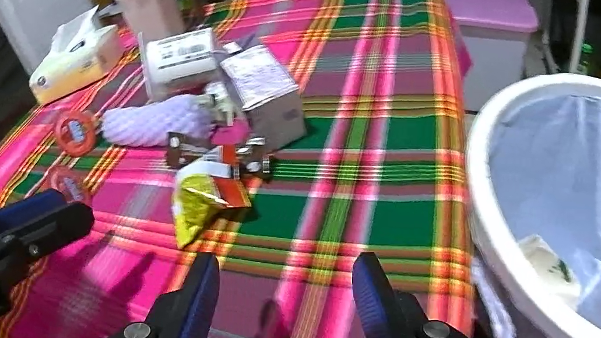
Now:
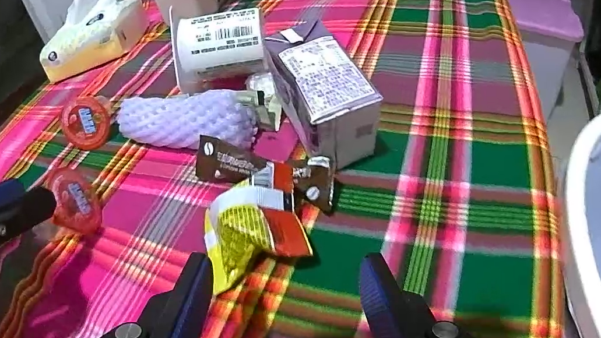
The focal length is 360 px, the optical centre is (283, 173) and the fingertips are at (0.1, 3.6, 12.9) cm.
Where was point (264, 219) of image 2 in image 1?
[212, 183]
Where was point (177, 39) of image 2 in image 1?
[147, 58]
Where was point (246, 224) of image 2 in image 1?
[198, 187]
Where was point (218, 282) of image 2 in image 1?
[181, 238]
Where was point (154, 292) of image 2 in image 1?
[134, 253]
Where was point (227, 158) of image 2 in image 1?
[188, 147]
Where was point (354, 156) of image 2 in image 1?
[288, 138]
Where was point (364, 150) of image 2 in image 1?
[296, 132]
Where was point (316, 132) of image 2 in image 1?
[249, 117]
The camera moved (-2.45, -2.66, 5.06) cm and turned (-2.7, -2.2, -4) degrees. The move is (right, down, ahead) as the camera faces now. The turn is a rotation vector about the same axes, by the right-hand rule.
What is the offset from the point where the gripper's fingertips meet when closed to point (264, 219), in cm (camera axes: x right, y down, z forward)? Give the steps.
Match in image 1: (212, 183)
Lens distortion: small
Without the rotation = (212, 183) rotated by (2.7, 2.2, 4) degrees = (226, 162)
Parallax in y = 162 - 219 = -57 px
Pixels from centre = 162 - 173 = -11 px
Depth = (focal length * move down - pixels from centre * move ahead) / parallax = (360 * (-2.66) - (-11) * 5.06) / (-57) = (-957.6 - (-55.66)) / (-57) = -901.94 / (-57) = 15.8 cm
Right of the camera = (x - centre x) * depth / focal length = (264 - 283) * 15.8 / 360 = -0.8 cm
Down from the camera = (y - centre y) * depth / focal length = (219 - 173) * 15.8 / 360 = 2.0 cm
From the fingertips = (right, down, depth) - fingertips = (-0.8, 2.0, 15.8) - (0.1, 3.6, 12.9) = (-0.9, -1.6, 2.9) cm
Is that point where the fingertips would close? no
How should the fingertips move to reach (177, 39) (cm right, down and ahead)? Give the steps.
Match in image 1: (147, 58)
Lens distortion: too large to triangulate
Depth by eye ≈ 22.3 cm
Right of the camera ≈ -7.1 cm
Down from the camera ≈ -9.0 cm
From the fingertips = (right, down, depth) - fingertips = (-7.1, -9.0, 22.3) - (0.1, 3.6, 12.9) = (-7.2, -12.6, 9.4) cm
Is that point where the fingertips would close? no
